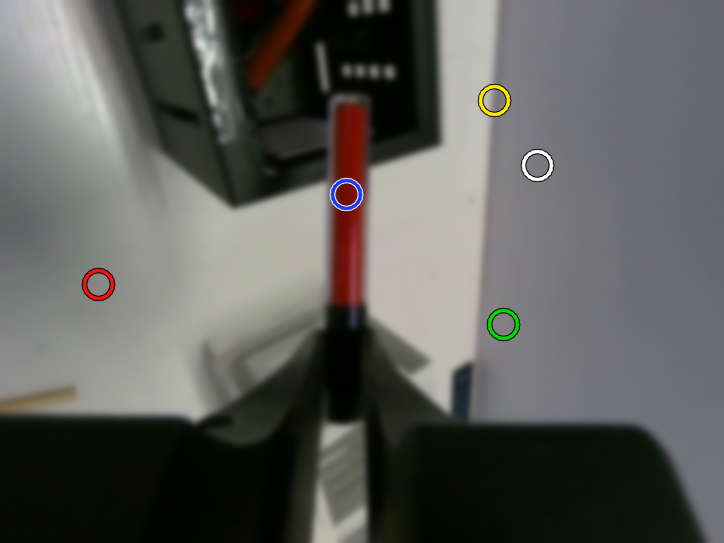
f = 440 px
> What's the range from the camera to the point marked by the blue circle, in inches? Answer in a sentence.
It's 5.5 inches away.
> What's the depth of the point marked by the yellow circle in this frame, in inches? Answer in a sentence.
It's about 15.7 inches away.
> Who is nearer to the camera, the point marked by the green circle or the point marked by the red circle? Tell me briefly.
The point marked by the red circle.
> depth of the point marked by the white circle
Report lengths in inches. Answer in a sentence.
I'd estimate 15.2 inches.
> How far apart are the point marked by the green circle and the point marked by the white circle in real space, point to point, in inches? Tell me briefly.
roughly 7.1 inches
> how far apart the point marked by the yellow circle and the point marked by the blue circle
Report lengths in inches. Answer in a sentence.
I get 12.6 inches.
